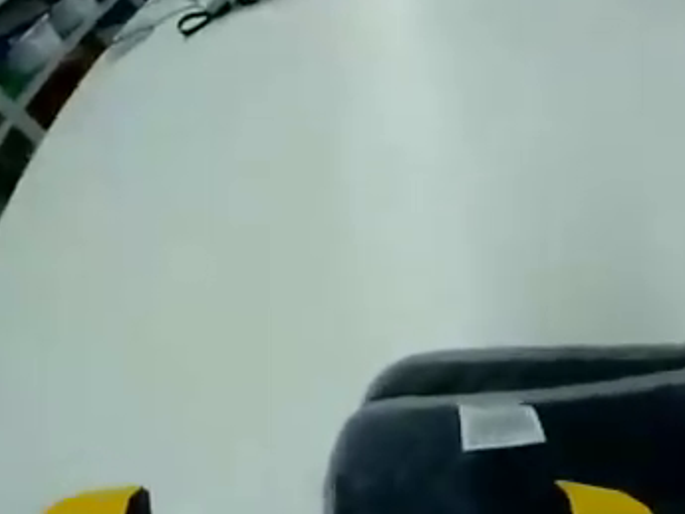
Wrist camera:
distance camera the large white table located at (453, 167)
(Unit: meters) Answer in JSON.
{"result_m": 0.284}
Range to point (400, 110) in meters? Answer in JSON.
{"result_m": 0.334}
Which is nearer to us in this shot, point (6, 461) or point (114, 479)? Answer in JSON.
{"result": "point (114, 479)"}
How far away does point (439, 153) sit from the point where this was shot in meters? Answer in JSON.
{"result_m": 0.295}
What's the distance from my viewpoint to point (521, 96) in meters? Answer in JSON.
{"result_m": 0.299}
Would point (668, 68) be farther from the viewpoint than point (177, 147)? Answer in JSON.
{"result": false}
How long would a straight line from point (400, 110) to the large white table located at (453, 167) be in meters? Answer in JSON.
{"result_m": 0.083}
